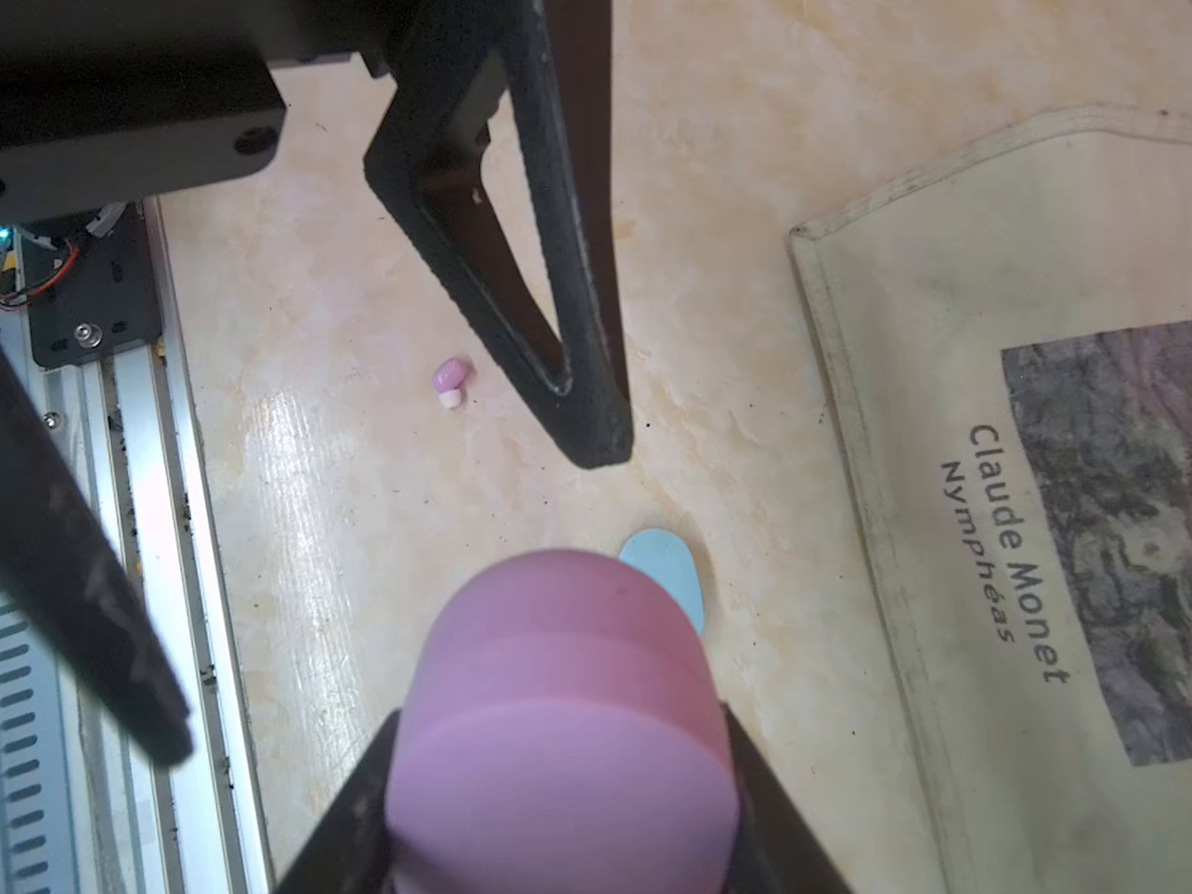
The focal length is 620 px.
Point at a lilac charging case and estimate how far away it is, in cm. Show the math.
Position in the image: (560, 800)
Edges: (394, 757), (730, 757)
Apparent size = 730 - 394 = 336 px
Actual size ≈ 3.8 cm
Distance from the camera = focal length × actual size / apparent size = 620 × 3.8 / 336 = 7.0 cm
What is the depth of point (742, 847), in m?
0.073
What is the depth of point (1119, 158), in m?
0.285
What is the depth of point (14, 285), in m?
0.374
